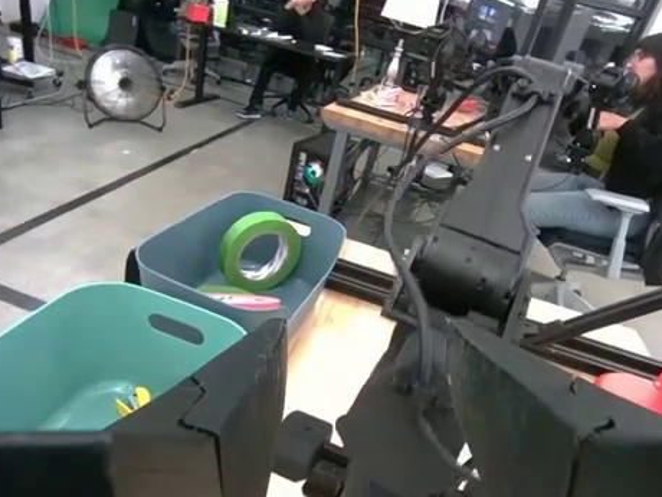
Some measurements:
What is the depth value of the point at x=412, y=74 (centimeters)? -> 239 centimetres
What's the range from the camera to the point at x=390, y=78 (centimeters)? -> 241 centimetres
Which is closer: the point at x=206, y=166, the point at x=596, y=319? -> the point at x=596, y=319
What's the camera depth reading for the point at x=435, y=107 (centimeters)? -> 196 centimetres
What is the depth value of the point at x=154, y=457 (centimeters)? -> 4 centimetres
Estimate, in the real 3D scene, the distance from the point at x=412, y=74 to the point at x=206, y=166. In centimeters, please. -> 153 centimetres
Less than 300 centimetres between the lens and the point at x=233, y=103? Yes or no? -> no
